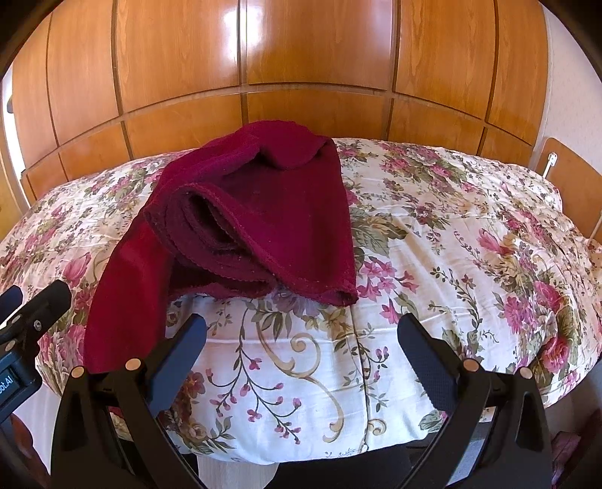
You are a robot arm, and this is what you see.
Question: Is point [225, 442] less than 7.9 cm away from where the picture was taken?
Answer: No

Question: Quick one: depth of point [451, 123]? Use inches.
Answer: About 20.8 in

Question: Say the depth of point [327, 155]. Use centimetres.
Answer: About 36.1 cm

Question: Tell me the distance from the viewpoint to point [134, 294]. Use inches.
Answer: About 6.4 in

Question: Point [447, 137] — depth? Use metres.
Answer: About 0.561 m

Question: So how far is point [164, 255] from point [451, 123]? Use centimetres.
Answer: About 81.0 cm

